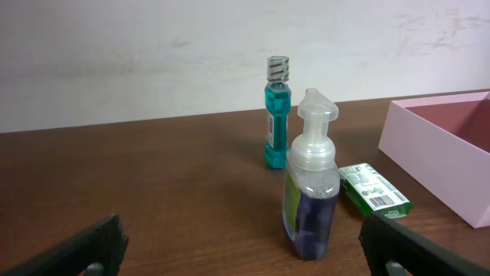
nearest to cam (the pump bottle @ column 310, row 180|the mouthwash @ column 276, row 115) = pump bottle
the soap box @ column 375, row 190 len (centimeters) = 9
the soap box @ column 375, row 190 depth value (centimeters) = 32
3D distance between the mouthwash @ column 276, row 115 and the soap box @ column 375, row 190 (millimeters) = 167
